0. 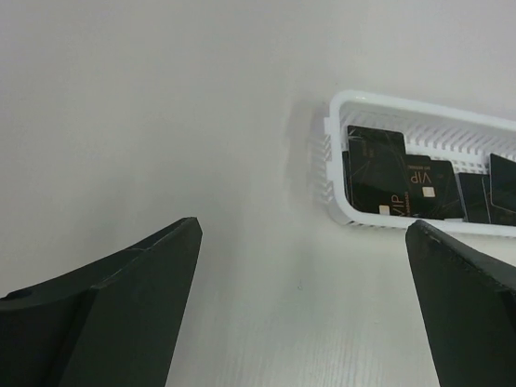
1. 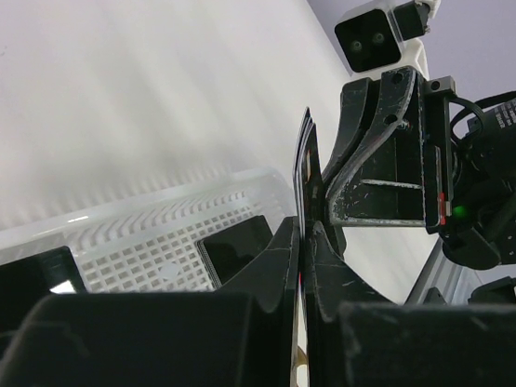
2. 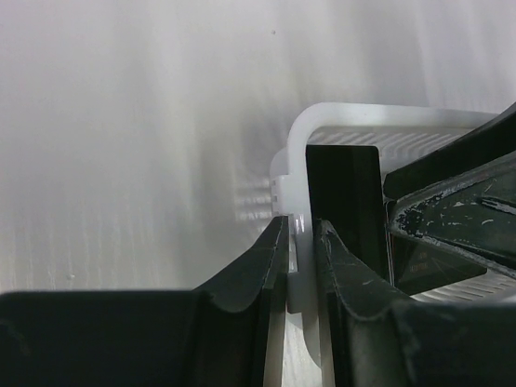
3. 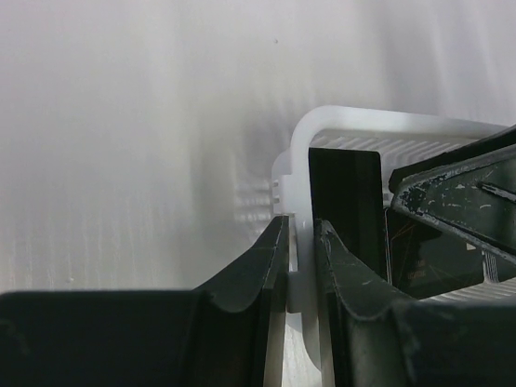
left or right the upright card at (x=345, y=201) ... right
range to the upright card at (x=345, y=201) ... 18.6 cm
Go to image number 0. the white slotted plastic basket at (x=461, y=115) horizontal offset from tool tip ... right by 13.6 cm
